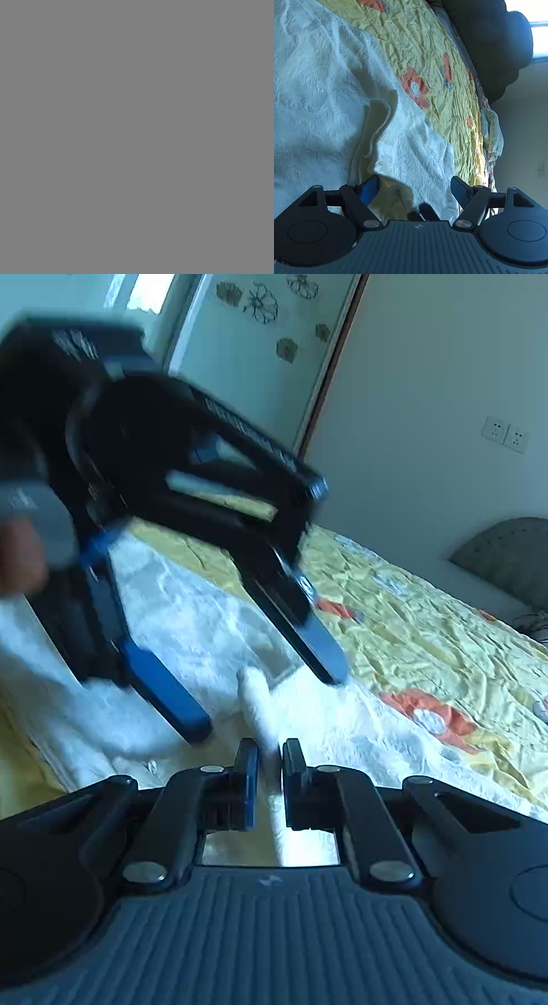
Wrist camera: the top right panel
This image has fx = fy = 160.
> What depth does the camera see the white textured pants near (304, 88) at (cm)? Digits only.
11.1
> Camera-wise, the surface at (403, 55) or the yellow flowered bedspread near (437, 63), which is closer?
surface at (403, 55)
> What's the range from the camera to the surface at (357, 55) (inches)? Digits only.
6.2
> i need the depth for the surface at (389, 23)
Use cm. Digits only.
24.9
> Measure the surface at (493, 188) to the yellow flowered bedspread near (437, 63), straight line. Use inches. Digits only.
44.5
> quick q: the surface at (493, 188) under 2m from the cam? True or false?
True
